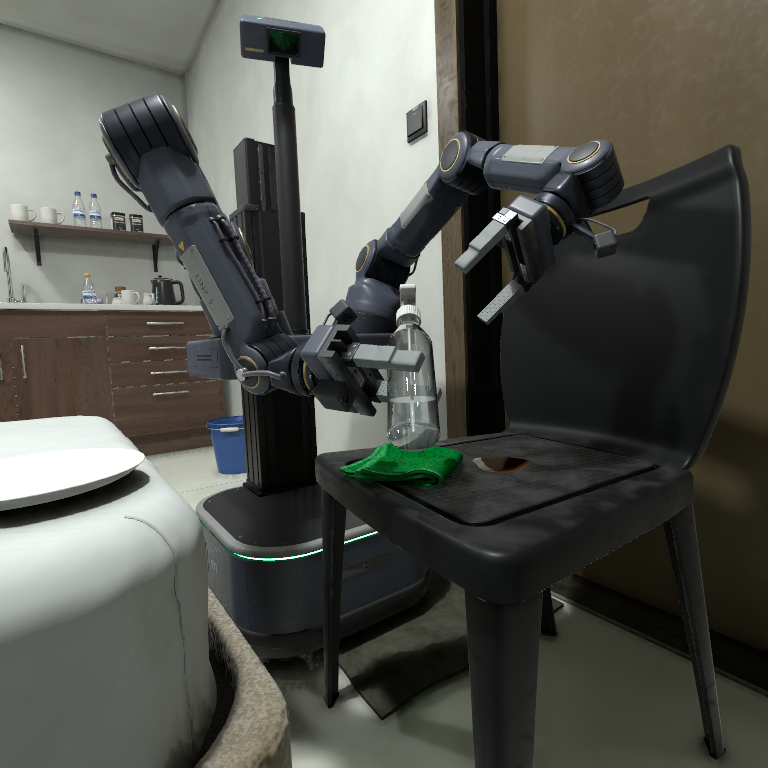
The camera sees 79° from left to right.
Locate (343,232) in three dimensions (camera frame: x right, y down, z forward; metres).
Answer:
(-0.153, -0.574, 1.752)

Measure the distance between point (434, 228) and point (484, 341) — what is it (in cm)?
41.1

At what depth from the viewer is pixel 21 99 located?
2.79 metres

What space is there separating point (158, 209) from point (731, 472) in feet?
3.51

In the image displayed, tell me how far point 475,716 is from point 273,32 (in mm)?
1223

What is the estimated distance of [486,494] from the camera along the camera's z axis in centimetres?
53.7

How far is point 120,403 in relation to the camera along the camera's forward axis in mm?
2651

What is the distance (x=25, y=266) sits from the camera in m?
2.83

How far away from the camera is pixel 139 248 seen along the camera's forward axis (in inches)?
125.54

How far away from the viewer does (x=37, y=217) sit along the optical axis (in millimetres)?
2857

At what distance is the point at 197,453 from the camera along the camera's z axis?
2871 mm

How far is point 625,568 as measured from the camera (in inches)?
42.44

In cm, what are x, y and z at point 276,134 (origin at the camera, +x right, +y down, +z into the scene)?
(-24.7, -57.3, 106.1)

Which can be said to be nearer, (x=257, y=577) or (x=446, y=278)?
(x=257, y=577)

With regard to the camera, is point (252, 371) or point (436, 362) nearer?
point (252, 371)

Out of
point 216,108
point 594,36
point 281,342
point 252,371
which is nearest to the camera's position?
point 252,371

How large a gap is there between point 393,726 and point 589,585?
0.63 metres

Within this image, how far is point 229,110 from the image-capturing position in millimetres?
2632

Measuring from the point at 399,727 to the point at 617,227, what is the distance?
106.9 centimetres

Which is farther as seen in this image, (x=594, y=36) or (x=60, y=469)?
(x=594, y=36)

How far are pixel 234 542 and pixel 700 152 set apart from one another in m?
1.17

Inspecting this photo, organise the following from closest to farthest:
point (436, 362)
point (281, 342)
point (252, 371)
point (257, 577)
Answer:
point (252, 371) < point (281, 342) < point (257, 577) < point (436, 362)

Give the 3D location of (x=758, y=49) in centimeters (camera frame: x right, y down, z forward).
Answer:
(65.4, -58.5, 80.8)
